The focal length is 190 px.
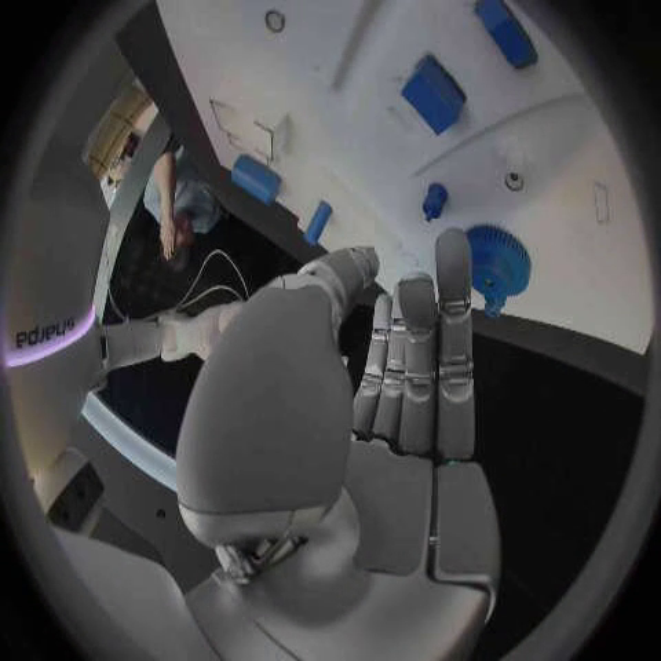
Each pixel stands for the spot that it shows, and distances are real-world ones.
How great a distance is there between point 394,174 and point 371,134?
0.03m

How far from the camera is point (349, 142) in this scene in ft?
0.35

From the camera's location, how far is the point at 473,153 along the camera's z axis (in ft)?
0.21

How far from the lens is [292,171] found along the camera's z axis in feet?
0.58

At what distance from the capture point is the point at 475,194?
81 millimetres

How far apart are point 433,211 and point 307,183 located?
145 mm

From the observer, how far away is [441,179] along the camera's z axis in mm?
90

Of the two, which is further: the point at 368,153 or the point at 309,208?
the point at 309,208

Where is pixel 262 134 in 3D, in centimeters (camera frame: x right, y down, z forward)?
(-5.6, -12.5, 11.1)

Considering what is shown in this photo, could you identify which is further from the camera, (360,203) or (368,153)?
(360,203)

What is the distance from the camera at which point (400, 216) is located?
0.15 metres

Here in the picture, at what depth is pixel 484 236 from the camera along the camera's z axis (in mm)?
92

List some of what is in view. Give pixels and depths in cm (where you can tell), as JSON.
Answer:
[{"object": "blue gear", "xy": [496, 260], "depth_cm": 9.2}, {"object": "black bench", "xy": [551, 400]}, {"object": "white task board", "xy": [551, 181]}, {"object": "small blue peg", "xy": [434, 200], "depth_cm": 9.6}]

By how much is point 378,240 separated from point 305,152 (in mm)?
111

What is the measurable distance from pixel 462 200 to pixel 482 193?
1.6cm

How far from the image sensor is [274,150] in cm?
13.0

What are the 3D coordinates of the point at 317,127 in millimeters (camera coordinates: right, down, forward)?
(-12, -121, 107)

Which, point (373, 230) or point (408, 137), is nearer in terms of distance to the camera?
point (408, 137)
